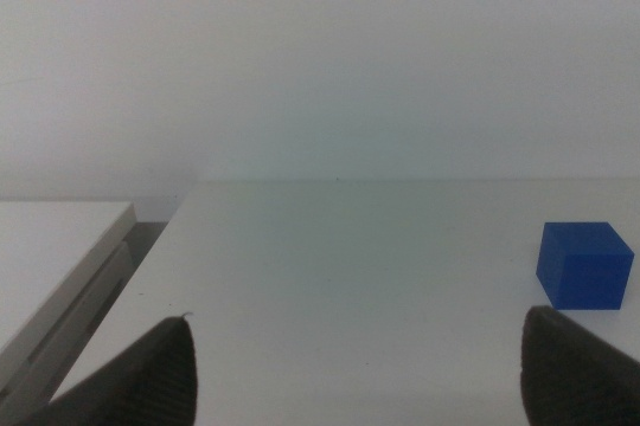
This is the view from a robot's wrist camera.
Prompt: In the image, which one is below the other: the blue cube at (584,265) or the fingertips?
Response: In the image, the fingertips are below the blue cube at (584,265).

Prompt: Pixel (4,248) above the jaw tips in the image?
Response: Yes.

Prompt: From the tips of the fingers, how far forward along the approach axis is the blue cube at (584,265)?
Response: That'd be 10.0 inches.

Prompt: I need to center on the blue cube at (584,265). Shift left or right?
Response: Looks like right.

